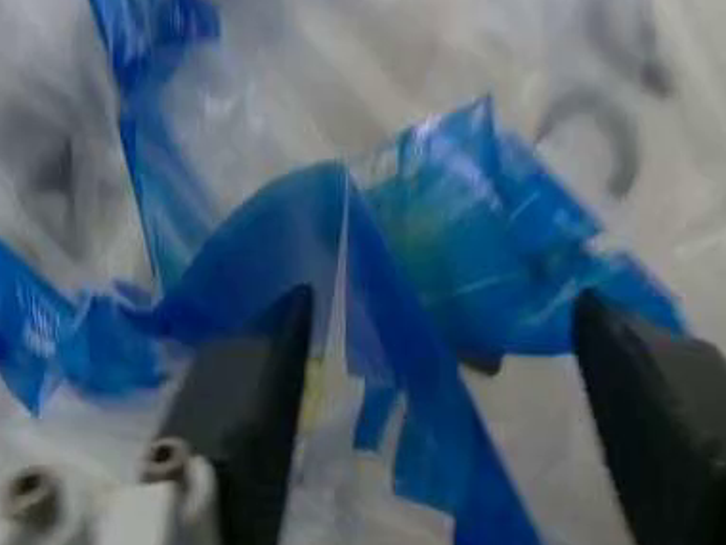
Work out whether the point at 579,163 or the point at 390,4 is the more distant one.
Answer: The point at 579,163.
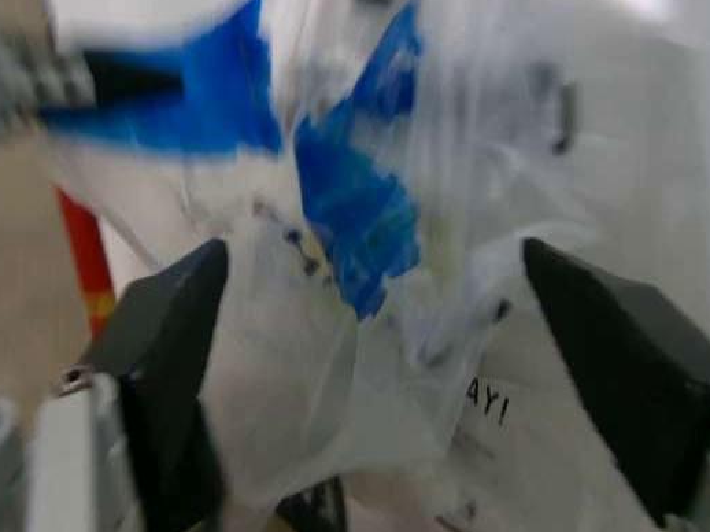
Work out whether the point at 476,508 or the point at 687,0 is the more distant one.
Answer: The point at 476,508.
